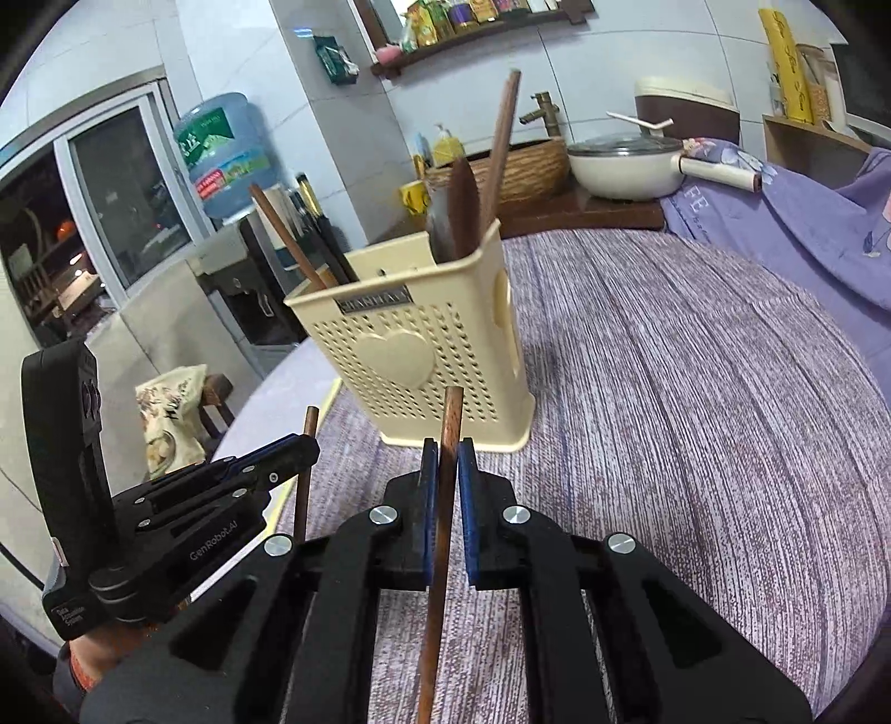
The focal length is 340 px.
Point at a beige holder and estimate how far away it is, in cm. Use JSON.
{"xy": [419, 325], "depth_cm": 19.4}
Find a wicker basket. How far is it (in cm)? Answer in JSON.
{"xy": [536, 169], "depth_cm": 67.6}
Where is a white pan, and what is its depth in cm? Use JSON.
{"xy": [626, 167], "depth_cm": 52.7}
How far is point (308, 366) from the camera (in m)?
0.467
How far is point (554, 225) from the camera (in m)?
0.663
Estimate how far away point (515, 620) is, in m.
0.150
